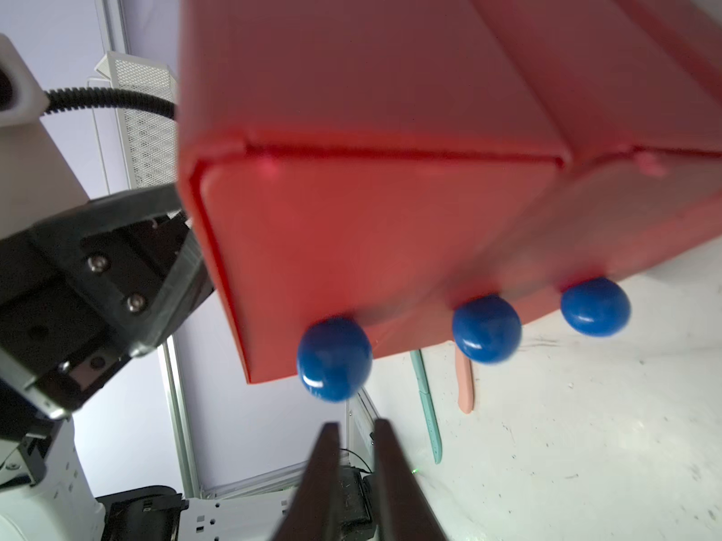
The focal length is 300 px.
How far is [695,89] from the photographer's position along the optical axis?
0.08 metres

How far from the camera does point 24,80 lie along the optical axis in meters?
0.13

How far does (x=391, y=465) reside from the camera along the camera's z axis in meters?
0.07

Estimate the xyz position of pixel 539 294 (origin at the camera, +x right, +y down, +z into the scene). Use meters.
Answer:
(0.093, 0.011, 0.162)

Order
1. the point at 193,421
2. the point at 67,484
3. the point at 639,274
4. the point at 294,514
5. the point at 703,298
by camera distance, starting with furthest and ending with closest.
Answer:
the point at 193,421, the point at 67,484, the point at 639,274, the point at 703,298, the point at 294,514

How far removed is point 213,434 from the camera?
719 mm

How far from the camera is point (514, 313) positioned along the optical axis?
0.14 m

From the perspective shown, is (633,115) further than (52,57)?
No

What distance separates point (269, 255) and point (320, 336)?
0.06 meters

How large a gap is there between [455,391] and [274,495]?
0.967 feet

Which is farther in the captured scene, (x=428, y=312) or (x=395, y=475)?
(x=428, y=312)

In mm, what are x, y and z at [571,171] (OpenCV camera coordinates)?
(42, -18, 62)

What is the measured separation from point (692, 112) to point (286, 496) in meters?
0.53

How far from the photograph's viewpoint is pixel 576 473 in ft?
0.76

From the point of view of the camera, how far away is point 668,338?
175mm

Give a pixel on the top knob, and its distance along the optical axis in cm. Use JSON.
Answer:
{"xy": [334, 358], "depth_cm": 11.3}

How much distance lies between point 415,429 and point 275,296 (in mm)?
458

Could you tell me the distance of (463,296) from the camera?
0.431ft
